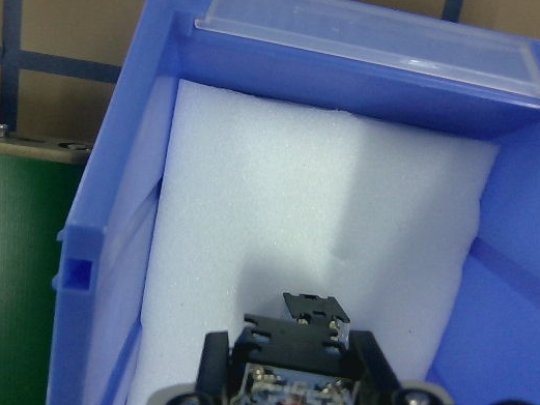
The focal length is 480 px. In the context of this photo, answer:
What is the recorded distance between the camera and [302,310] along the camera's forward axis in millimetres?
245

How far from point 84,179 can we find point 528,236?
19.8cm

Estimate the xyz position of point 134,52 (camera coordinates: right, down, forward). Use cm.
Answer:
(-5.1, -5.7, 17.8)

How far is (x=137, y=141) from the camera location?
0.165 metres

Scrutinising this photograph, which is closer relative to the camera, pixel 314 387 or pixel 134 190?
pixel 314 387

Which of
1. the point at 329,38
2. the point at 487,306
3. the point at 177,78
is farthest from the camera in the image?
the point at 487,306

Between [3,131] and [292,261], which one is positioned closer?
[3,131]

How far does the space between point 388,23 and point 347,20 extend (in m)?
0.019

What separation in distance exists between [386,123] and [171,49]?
117 mm

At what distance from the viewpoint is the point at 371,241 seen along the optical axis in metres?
0.266

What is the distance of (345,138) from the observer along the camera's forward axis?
0.821ft

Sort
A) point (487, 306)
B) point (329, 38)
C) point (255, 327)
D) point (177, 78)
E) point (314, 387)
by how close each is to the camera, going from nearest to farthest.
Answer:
point (314, 387) → point (255, 327) → point (329, 38) → point (177, 78) → point (487, 306)

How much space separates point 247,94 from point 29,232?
0.396ft

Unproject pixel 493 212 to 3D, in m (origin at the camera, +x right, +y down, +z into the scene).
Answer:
(0.116, 0.005, 0.256)

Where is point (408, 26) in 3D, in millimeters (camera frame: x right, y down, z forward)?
(63, -80, 217)

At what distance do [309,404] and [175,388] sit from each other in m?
0.043

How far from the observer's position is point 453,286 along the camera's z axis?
10.85 inches

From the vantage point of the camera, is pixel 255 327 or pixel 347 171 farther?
pixel 347 171

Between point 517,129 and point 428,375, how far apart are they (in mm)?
149

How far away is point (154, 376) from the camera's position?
27.7cm

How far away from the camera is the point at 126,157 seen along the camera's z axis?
157 millimetres

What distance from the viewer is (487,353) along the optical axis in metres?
0.247

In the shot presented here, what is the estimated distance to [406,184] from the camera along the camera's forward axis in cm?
25.9
